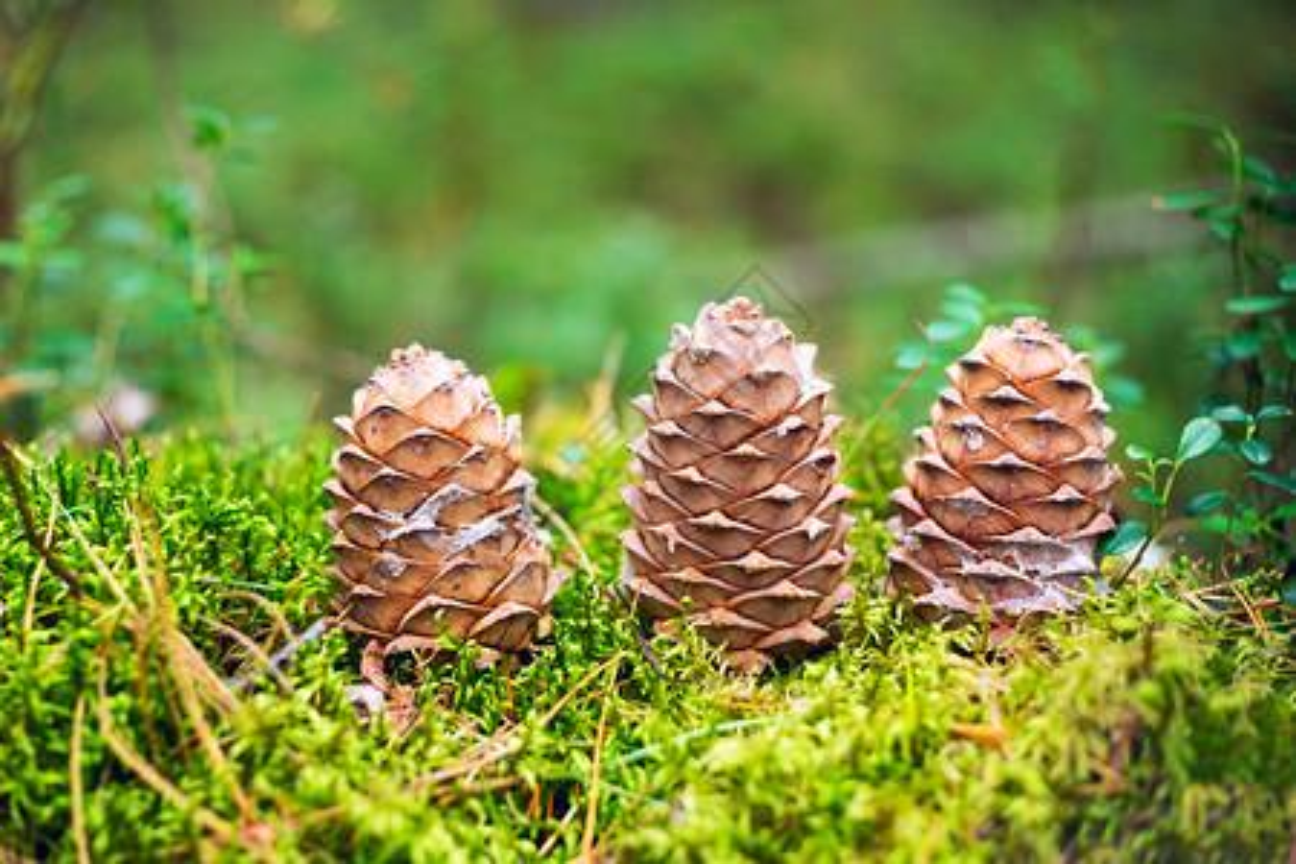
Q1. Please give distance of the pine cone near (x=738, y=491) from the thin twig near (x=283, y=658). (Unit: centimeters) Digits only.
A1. 10.2

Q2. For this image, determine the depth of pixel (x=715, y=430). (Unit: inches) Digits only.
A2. 12.0

